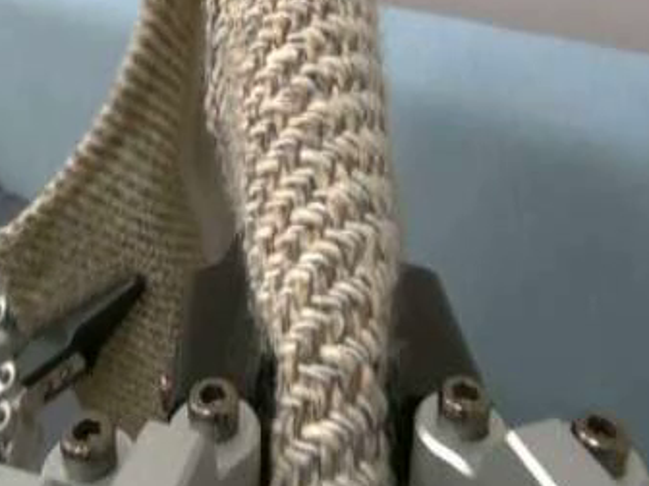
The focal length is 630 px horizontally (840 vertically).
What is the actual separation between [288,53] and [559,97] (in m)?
0.565

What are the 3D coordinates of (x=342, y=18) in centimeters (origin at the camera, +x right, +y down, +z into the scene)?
(0.3, -3.2, 12.3)

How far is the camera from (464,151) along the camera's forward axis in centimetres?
67.8

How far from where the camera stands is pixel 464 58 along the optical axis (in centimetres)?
68.5

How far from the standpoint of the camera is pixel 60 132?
1147 millimetres

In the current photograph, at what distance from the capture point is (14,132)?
1229 millimetres

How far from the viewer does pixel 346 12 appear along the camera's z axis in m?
0.123

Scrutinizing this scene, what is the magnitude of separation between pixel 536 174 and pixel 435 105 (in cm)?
11.7

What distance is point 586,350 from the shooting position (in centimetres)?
67.6

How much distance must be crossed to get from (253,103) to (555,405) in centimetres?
67.4

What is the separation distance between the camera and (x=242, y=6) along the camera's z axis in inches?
5.02

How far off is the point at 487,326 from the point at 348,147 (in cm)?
65.3

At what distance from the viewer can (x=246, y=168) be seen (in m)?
0.121

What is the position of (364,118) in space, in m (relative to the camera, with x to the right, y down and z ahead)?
(0.007, -0.017, 0.119)

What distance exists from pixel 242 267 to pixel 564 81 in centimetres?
58.0

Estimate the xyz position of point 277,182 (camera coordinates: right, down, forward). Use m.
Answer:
(-0.009, -0.008, 0.116)

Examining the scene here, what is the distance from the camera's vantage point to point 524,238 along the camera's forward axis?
669 mm
